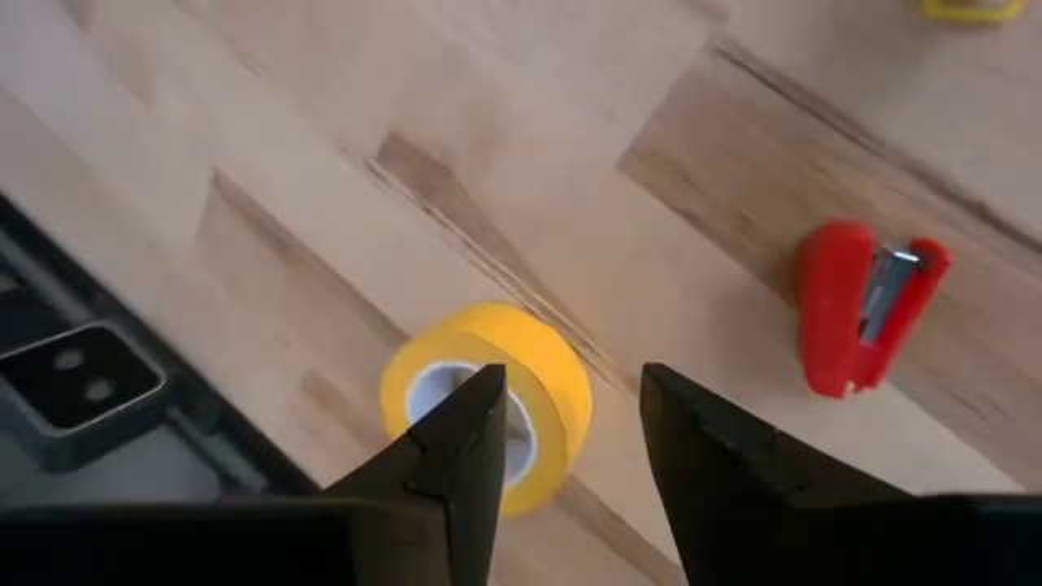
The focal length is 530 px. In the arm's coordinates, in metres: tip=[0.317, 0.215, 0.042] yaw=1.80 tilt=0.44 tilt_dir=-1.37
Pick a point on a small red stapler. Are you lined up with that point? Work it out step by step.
Small red stapler: pixel (866, 284)
Where the gripper would land: (642, 305)
Offset right in the image: about 0.051 m
Offset up in the image: about 0.018 m
Image right, in the arm's axes = (cos(yaw), sin(yaw)) = (cos(1.80), sin(1.80)) = (-0.227, 0.974)
Image up, in the arm's axes = (-sin(yaw), cos(yaw)) = (-0.974, -0.227)
Move = offset right * image right + offset up * image up = 0.051 * (-0.227, 0.974) + 0.018 * (-0.974, -0.227) = (-0.029, 0.046) m
New position = tip + move = (0.317, 0.215) + (-0.029, 0.046) = (0.288, 0.261) m
Length of the move = sqrt((-0.029)^2 + 0.046^2) = 0.054 m
Lined up (within 0.02 m)? 0.054 >= 0.02, so no
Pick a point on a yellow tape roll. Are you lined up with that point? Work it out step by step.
Yellow tape roll: pixel (490, 334)
Where the gripper would land: (642, 305)
Offset right in the image: about -0.038 m
Offset up in the image: about -0.009 m
Image right, in the arm's axes = (cos(yaw), sin(yaw)) = (cos(1.80), sin(1.80)) = (-0.227, 0.974)
Image up, in the arm's axes = (-sin(yaw), cos(yaw)) = (-0.974, -0.227)
Move = offset right * image right + offset up * image up = -0.038 * (-0.227, 0.974) + (-0.009) * (-0.974, -0.227) = (0.017, -0.035) m
New position = tip + move = (0.317, 0.215) + (0.017, -0.035) = (0.334, 0.180) m
Length of the move = sqrt(0.017^2 + (-0.035)^2) = 0.039 m
Lined up (within 0.02 m)? 0.039 >= 0.02, so no
